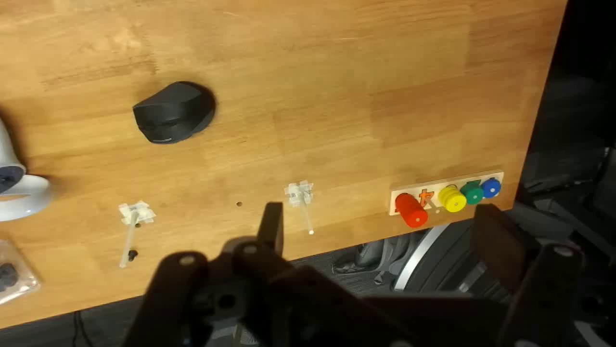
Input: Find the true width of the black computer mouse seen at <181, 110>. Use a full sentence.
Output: A gripper closing on the black computer mouse seen at <181, 110> needs an opening of about 6.4cm.
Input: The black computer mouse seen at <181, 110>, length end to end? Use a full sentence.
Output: The object referred to as the black computer mouse seen at <181, 110> is roughly 10.1cm long.
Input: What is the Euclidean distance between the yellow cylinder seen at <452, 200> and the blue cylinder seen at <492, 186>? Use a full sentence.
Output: The blue cylinder seen at <492, 186> lies at a distance from the yellow cylinder seen at <452, 200> of about 8.7cm.
